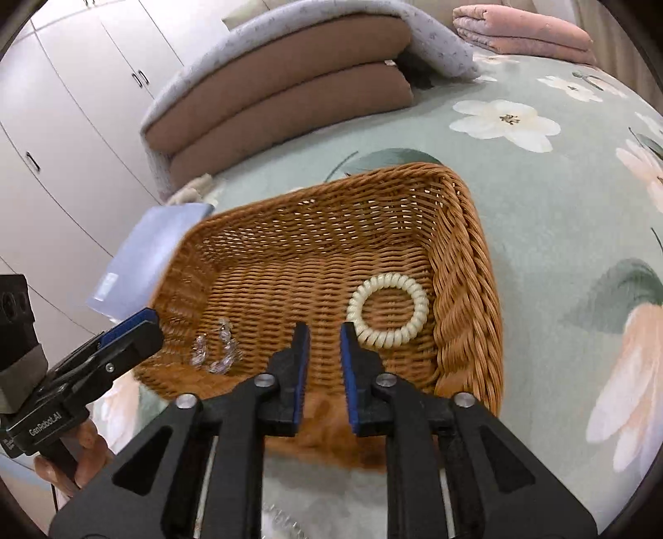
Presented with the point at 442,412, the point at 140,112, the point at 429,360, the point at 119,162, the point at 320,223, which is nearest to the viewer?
the point at 442,412

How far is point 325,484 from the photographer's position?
129 mm

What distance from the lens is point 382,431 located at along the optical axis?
65 mm

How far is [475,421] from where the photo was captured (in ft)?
0.179

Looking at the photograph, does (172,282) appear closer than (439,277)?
No

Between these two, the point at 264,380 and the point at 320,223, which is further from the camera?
the point at 320,223

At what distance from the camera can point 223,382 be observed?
17.5 centimetres

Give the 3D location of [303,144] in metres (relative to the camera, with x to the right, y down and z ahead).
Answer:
(-0.037, -0.234, 0.456)

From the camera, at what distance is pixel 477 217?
0.426 feet

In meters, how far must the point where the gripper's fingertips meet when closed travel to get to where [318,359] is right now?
0.058

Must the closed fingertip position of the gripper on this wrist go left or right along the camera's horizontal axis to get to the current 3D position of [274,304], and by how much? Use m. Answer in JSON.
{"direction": "left", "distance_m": 0.044}

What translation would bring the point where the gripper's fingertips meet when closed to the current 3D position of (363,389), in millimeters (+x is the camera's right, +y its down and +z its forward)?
(12, 4, -53)

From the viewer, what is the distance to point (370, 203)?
20.1 centimetres

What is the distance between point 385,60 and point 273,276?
480 millimetres

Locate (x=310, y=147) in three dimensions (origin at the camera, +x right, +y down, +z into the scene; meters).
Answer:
(-0.023, -0.218, 0.436)

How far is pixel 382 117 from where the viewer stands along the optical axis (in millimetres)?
414

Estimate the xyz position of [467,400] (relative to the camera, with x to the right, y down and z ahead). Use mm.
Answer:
(46, 43, 64)

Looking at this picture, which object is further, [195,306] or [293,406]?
[195,306]

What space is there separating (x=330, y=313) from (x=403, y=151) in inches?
9.94

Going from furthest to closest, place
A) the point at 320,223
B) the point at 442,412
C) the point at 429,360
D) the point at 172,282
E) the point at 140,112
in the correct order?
the point at 140,112 → the point at 172,282 → the point at 320,223 → the point at 429,360 → the point at 442,412

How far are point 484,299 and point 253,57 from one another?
53.9 centimetres

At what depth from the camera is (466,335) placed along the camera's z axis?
0.357 ft

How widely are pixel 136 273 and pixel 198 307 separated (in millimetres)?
202

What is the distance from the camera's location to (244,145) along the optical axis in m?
0.493

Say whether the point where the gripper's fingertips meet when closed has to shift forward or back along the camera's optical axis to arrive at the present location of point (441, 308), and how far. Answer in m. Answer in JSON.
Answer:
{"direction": "forward", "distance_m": 0.023}

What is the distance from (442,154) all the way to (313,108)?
27.9 cm

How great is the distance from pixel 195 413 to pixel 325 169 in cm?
35.7
